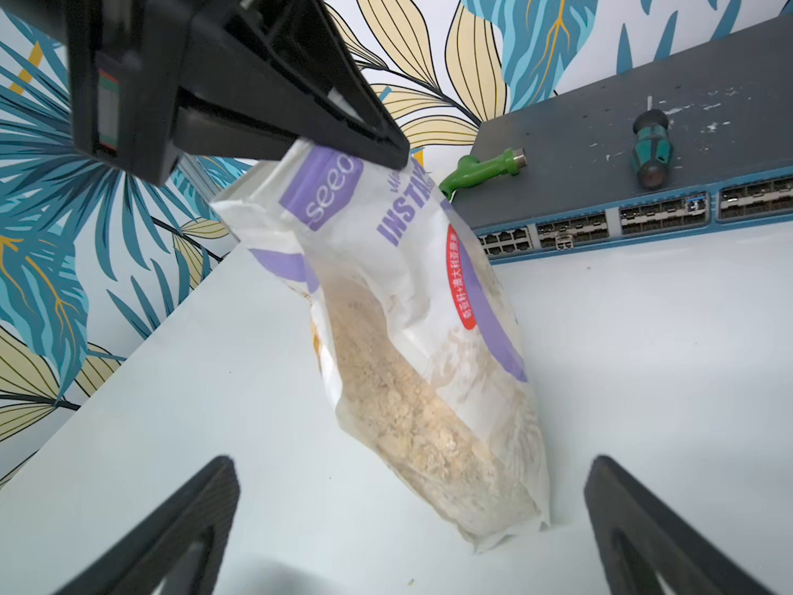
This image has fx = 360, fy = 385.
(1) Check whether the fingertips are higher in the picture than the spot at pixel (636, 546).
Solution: yes
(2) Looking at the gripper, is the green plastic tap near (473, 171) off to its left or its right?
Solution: right
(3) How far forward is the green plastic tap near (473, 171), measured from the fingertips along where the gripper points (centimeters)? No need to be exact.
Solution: about 36 cm
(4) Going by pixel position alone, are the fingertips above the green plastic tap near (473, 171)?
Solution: no
